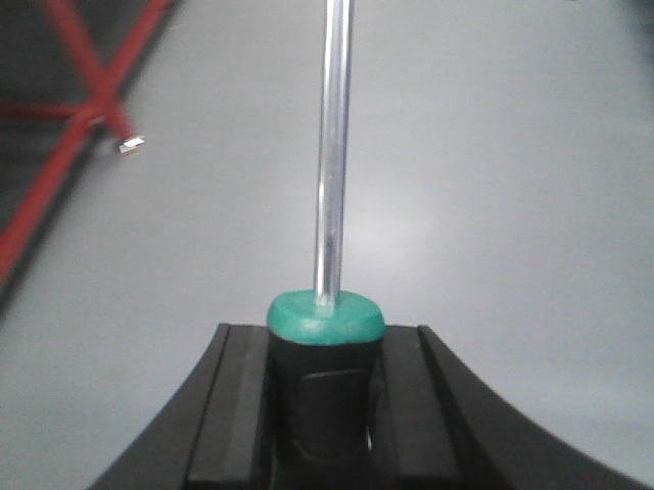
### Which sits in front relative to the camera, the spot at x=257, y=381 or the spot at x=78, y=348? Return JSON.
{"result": "spot at x=257, y=381"}

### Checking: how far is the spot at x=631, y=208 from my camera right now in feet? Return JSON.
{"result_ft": 4.7}

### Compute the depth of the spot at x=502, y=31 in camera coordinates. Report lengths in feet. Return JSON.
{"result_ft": 6.4}

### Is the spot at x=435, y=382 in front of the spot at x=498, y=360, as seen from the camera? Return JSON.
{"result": true}

